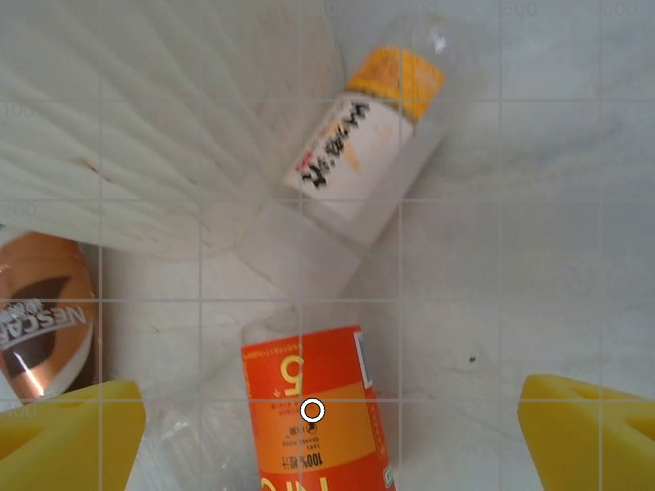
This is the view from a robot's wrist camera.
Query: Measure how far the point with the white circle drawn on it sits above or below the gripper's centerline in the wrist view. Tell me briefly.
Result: Offset is 58 millimeters down.
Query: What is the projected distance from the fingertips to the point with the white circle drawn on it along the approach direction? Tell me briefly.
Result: About 47 millimeters, forward only.
